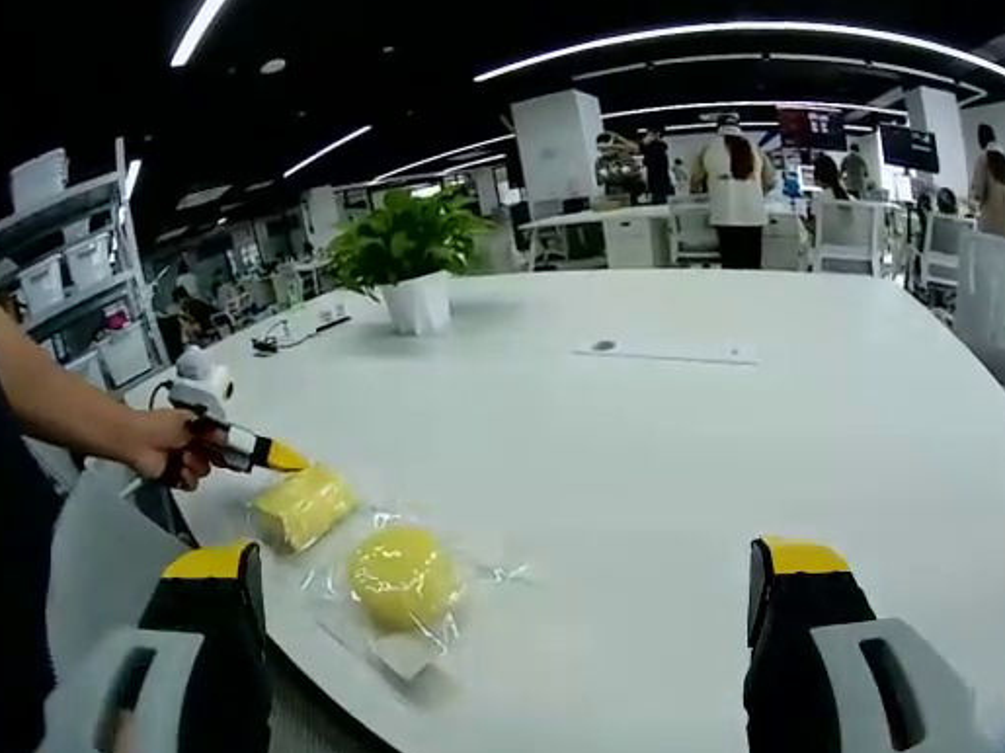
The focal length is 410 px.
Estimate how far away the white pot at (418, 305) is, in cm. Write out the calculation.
True size ≈ 13.3 cm
Edges: (391, 314), (448, 299)
Size in the image = sqrt((448 - 391)^2 + (314 - 299)^2) = 59 px
Distance from the camera = focal length * true size / size in the image = 410 * 13.3 / 59 = 92.4 cm
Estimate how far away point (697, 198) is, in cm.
251.7
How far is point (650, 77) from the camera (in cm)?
451.4
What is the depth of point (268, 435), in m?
0.573
